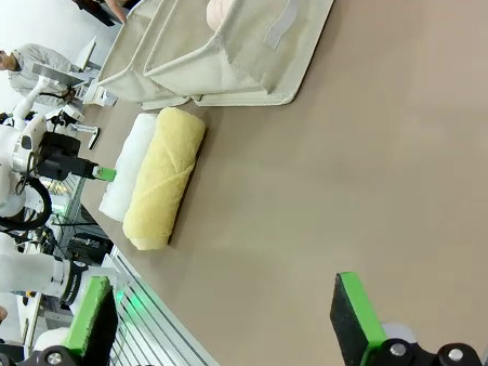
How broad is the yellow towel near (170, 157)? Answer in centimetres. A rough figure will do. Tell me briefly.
The real width of the yellow towel near (170, 157) is roughly 8 centimetres.
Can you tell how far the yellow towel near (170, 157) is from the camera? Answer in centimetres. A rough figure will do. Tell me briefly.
In camera coordinates, the yellow towel near (170, 157) has a depth of 59 centimetres.
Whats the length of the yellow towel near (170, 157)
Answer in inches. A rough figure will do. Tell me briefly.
The true length of the yellow towel near (170, 157), not its pixel size, is 9 inches.
